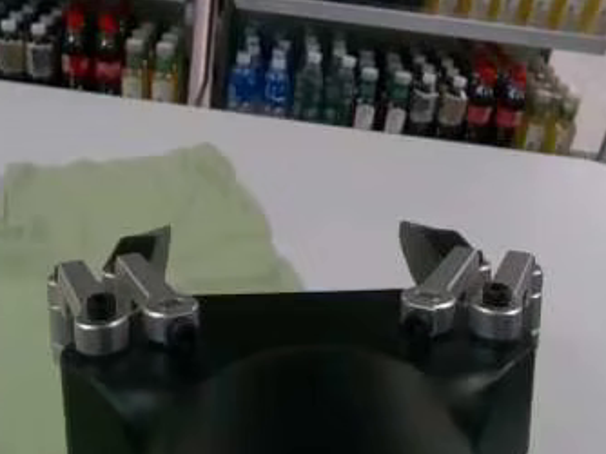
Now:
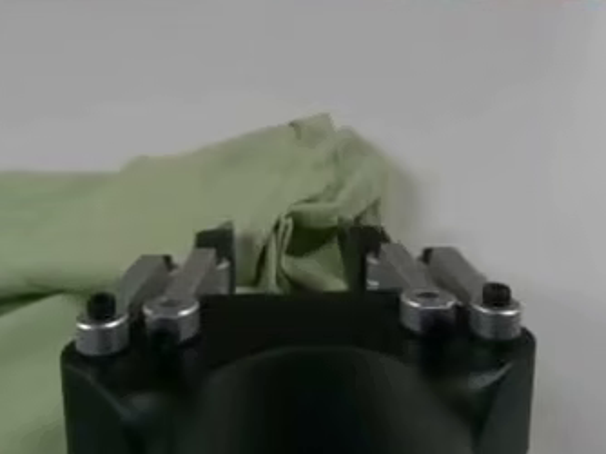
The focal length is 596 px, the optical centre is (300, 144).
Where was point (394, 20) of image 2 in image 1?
[351, 168]
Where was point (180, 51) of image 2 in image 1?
[125, 189]
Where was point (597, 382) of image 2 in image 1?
out of view
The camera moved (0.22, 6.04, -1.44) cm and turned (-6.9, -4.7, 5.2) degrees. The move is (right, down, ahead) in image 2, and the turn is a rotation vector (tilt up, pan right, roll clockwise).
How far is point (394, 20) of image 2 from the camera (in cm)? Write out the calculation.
Match in image 1: (351, 168)
Lens distortion: small
With the camera's turn undone = (351, 168) rotated by (6.9, 4.7, -5.2) degrees = (400, 89)
Parallax in y = 89 − 20 = 69 px
Pixels from centre = 89 − 144 = -55 px
Depth = (focal length × move down − pixels from centre × move ahead) / parallax = (596 × 6.04 − (-55) × (-1.44)) / 69 = (3599.84 − 79.2) / 69 = 3520.64 / 69 = 51.0 cm
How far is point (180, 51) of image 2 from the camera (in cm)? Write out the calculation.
Match in image 1: (125, 189)
Lens distortion: small
With the camera's turn undone = (125, 189) rotated by (6.9, 4.7, -5.2) degrees = (179, 130)
Parallax in y = 130 − 51 = 79 px
Pixels from centre = 130 − 144 = -14 px
Depth = (focal length × move down − pixels from centre × move ahead) / parallax = (596 × 6.04 − (-14) × (-1.44)) / 79 = (3599.84 − 20.16) / 79 = 3579.68 / 79 = 45.3 cm
